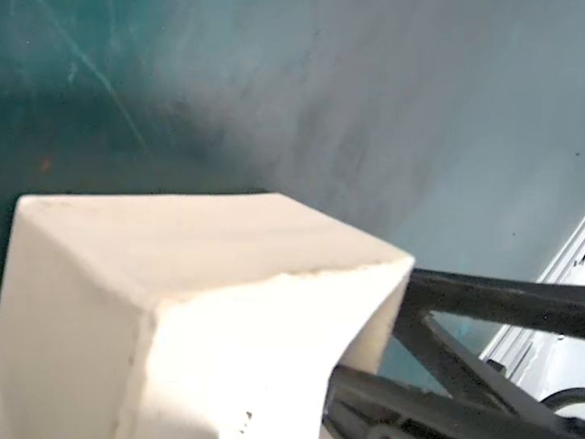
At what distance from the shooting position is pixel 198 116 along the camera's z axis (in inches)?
4.26

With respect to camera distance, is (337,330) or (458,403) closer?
(337,330)

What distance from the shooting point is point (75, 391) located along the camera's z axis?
73mm

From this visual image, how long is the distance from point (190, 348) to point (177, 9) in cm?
5.5

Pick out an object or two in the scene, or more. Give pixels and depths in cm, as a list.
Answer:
- jewelry box (168, 247): 8.5 cm

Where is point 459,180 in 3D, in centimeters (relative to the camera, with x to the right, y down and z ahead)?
(6.1, -1.6, 25.3)

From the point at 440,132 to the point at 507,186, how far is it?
0.11m

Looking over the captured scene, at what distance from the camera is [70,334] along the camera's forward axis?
73mm

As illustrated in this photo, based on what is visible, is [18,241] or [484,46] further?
[484,46]

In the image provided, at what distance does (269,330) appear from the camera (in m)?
0.10

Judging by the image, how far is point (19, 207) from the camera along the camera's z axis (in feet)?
0.26

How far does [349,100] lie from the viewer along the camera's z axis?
6.14 inches

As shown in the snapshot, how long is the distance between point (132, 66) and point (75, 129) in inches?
0.58

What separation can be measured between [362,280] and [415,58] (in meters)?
0.08

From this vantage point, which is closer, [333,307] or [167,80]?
[167,80]

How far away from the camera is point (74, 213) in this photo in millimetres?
83

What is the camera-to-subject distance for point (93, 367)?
7.1 centimetres

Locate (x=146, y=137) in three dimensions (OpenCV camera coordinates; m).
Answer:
(-0.027, -0.014, 0.098)
